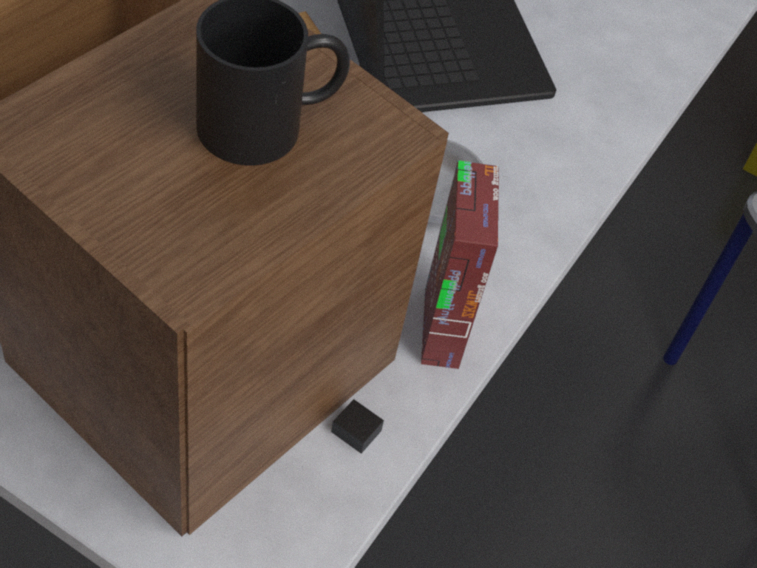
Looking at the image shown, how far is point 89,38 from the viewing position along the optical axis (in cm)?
113.9

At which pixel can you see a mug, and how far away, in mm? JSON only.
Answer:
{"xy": [258, 97], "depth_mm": 846}

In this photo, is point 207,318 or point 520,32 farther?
point 520,32

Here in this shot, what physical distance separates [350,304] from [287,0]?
61.5 cm

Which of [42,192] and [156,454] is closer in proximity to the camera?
[42,192]

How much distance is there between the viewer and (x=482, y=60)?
57.16 inches

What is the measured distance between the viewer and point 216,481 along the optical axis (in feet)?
3.367

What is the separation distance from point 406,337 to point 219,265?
39.9cm

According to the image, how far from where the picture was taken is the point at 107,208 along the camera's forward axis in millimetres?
862

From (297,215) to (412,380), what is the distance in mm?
348

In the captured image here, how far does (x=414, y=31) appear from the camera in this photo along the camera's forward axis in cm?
146.8

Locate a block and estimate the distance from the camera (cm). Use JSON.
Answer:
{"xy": [357, 426], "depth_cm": 111.9}

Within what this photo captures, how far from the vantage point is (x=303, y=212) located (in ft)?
2.892

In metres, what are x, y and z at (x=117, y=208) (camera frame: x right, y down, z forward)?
(-0.186, -0.054, 0.863)

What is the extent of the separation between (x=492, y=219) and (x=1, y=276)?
419 millimetres

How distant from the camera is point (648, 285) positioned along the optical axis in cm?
242.3

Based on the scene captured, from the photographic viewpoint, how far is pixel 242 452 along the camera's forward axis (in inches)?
40.57

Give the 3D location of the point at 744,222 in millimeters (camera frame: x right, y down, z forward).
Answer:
(599, -100, 1981)

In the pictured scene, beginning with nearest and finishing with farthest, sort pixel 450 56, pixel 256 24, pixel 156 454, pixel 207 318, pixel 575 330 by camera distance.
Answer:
pixel 207 318, pixel 256 24, pixel 156 454, pixel 450 56, pixel 575 330
